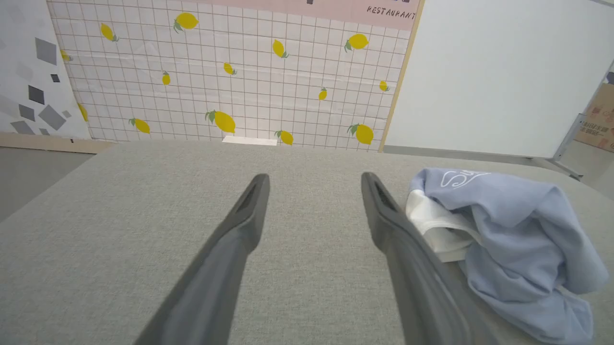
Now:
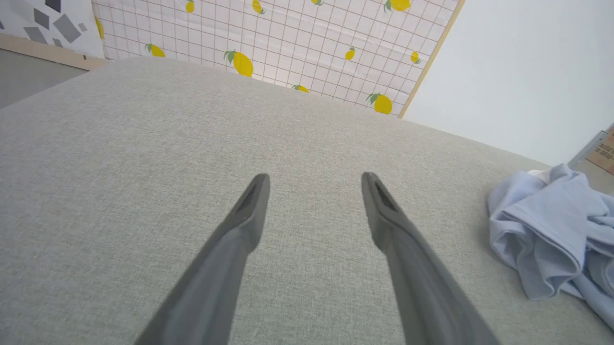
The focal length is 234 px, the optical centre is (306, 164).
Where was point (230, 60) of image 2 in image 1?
[211, 120]
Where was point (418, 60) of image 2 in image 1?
[387, 88]
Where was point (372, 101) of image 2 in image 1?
[353, 132]
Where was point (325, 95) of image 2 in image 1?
[308, 135]
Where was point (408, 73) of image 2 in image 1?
[381, 100]
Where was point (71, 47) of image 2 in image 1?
[58, 134]
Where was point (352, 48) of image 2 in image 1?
[323, 88]
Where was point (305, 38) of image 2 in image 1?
[278, 87]
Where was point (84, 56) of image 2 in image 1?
[71, 140]
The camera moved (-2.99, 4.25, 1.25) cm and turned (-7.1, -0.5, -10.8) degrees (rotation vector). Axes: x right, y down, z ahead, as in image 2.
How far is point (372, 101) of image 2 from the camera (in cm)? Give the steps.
In image 1: (353, 132)
Lens distortion: small
Corrected for the turn = (353, 132) rotated by (7.1, 0.5, 10.8) degrees = (364, 112)
Parallax in y = 112 - 101 = 11 px
Pixels from centre = 112 - 164 = -52 px
Depth = (focal length × move down - pixels from centre × move ahead) / parallax = (234 × 4.25 - (-52) × 1.25) / 11 = (994.5 - (-65)) / 11 = 1059.5 / 11 = 96.3 cm
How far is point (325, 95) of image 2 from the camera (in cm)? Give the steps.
In image 1: (308, 135)
Lens distortion: small
Corrected for the turn = (308, 135) rotated by (7.1, 0.5, 10.8) degrees = (318, 106)
Parallax in y = 106 - 95 = 11 px
Pixels from centre = 106 - 164 = -58 px
Depth = (focal length × move down - pixels from centre × move ahead) / parallax = (234 × 4.25 - (-58) × 1.25) / 11 = (994.5 - (-72.5)) / 11 = 1067 / 11 = 97.0 cm
